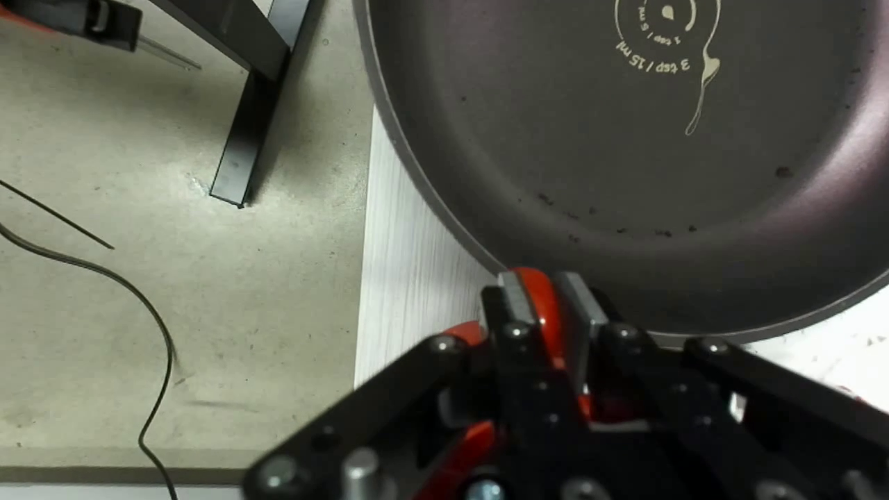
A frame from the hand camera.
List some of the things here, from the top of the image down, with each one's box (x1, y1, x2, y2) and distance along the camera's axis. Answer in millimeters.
1. black frying pan: [355, 0, 889, 344], 274 mm
2. black metal stand leg: [210, 0, 310, 208], 1026 mm

